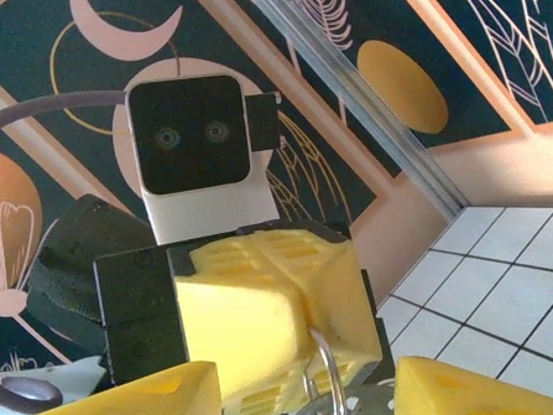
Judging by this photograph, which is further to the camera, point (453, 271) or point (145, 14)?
point (145, 14)

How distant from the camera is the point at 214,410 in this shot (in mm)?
90

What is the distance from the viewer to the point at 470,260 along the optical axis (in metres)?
0.68

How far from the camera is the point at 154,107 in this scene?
0.18 meters

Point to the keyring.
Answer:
[324,390]

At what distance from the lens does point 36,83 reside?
728 millimetres

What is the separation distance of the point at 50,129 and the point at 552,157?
2.283 ft

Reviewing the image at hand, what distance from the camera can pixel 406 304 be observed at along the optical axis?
0.72 m

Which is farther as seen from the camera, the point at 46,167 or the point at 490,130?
the point at 46,167

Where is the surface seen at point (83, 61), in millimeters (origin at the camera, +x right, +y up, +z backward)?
(-290, 220, -743)

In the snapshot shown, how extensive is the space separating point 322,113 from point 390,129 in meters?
0.12

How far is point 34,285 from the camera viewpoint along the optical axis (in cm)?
24.6

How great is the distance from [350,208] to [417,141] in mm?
161

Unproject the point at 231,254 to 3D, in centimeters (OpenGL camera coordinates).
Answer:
(-1.3, -1.4, -14.6)

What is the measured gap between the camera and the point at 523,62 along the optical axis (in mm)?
514

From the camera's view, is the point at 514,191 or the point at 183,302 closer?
the point at 183,302

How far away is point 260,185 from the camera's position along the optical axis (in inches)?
7.60

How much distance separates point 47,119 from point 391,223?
57.5 cm
